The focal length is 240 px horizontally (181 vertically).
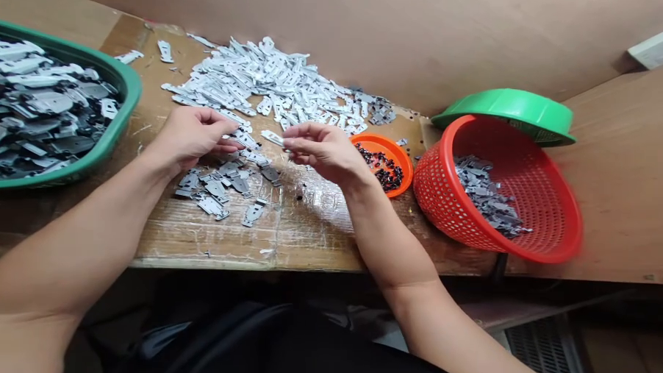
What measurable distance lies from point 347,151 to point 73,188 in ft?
1.21

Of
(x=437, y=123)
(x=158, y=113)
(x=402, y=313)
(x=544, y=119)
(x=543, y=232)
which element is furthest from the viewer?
(x=437, y=123)

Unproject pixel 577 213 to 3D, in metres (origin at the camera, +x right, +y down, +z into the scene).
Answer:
(0.558, 0.084, 0.584)

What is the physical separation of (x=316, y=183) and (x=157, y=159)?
0.26 m

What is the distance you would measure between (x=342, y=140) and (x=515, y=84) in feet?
1.81

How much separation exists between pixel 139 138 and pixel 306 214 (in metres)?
0.30

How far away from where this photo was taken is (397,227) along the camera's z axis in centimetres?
35.9

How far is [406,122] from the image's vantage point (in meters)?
0.69

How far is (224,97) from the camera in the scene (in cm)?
44.1

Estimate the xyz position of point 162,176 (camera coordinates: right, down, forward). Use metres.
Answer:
(-0.208, -0.016, 0.275)

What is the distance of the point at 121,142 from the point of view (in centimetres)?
33.7

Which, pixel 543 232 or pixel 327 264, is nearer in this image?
pixel 327 264

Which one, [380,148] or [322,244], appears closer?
[322,244]

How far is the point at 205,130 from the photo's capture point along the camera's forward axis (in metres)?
0.30

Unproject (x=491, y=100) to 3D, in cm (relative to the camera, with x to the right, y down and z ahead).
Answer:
(33.1, -23.2, 55.4)

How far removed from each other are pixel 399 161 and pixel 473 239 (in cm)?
25.9

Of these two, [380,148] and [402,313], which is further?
[380,148]

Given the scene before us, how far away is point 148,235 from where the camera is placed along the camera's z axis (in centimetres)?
29.8

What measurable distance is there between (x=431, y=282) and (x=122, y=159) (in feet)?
1.69

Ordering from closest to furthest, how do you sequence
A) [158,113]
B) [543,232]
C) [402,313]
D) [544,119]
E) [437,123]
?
[402,313]
[158,113]
[544,119]
[543,232]
[437,123]

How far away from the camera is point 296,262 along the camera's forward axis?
0.36 meters

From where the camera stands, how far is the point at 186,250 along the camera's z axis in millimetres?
309

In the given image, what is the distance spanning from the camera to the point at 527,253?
1.442ft
